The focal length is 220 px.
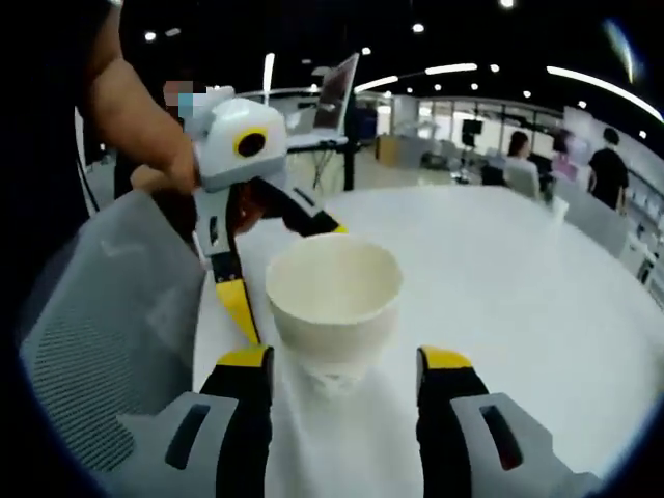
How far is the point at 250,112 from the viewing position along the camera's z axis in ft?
0.465

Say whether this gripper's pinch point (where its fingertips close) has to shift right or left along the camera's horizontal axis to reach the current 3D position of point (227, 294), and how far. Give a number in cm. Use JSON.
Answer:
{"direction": "left", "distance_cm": 10.5}

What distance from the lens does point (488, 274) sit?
1.023 feet

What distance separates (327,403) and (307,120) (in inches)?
314.40

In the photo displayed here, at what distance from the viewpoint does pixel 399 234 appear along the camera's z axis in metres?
0.421

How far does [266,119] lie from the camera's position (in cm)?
15.0

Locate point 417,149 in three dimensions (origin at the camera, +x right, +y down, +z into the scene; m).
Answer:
(2.088, -2.819, 5.380)

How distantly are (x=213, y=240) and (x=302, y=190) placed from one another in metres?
0.097

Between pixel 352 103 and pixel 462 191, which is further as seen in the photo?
pixel 462 191

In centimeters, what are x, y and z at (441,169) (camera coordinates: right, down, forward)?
(295.1, -244.7, 575.9)

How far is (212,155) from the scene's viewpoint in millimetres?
142

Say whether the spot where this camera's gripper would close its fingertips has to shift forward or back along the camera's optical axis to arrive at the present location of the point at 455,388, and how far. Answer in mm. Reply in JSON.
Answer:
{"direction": "back", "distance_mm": 72}

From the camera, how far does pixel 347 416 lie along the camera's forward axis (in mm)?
149

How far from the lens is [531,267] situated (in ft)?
1.075

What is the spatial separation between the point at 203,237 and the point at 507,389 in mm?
330

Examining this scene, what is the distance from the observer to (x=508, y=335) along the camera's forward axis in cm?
20.6

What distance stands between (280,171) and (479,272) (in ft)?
1.096

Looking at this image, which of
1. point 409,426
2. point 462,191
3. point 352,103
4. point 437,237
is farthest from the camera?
point 462,191

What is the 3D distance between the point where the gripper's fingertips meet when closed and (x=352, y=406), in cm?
8.3

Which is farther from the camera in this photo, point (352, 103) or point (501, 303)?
point (352, 103)

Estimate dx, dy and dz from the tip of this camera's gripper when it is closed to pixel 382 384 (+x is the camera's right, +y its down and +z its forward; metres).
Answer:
(0.026, 0.066, 0.048)

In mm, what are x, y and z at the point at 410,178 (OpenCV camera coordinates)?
(1538, -1644, 4612)

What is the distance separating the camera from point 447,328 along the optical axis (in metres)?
0.227

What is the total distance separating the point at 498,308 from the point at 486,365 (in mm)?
104

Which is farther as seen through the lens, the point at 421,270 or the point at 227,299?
the point at 421,270

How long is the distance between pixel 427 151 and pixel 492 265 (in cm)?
637.6

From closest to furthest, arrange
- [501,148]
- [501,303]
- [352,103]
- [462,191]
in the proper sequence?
1. [501,303]
2. [352,103]
3. [462,191]
4. [501,148]
